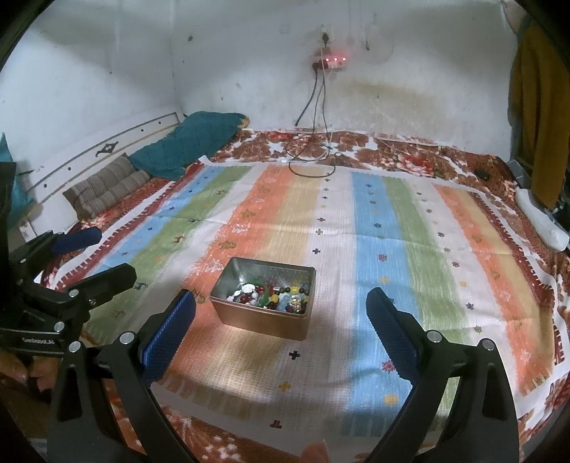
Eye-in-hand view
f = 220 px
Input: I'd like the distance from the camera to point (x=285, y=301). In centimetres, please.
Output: I'd say 35 cm.
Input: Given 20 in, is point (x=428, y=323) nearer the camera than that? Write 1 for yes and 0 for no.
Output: 1
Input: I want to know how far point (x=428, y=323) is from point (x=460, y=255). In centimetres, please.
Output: Estimated: 24 cm.
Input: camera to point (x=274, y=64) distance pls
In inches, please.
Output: About 35 in.
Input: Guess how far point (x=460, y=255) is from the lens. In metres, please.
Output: Estimated at 0.40 m.
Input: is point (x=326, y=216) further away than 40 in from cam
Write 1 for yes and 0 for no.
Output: 0
